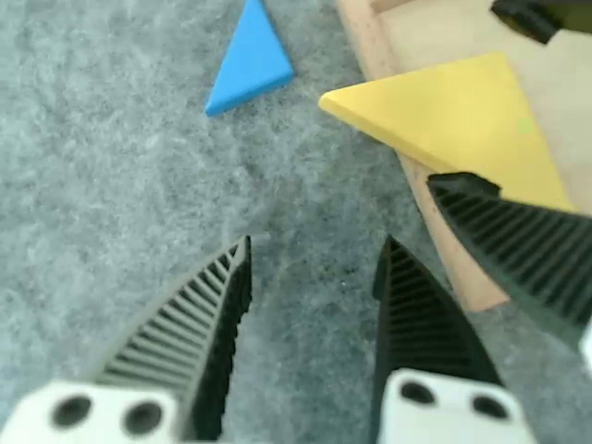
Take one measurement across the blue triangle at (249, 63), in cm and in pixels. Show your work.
Real size ≈ 2.6 cm
Opposite edges: (226, 54), (290, 80)
Size in the image = √((290 - 226)² + (80 - 54)²) = 69 px
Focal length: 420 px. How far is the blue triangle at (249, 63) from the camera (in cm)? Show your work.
Depth = focal length · real size / size in the image = 420 · 2.6 / 69 = 15.8 cm
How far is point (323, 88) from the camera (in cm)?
15.9
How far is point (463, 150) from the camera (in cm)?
14.0
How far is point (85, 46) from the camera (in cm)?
16.6
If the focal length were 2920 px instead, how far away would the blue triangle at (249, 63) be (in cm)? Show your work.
Depth = focal length · real size / size in the image = 2920 · 2.6 / 69 = 110.0 cm
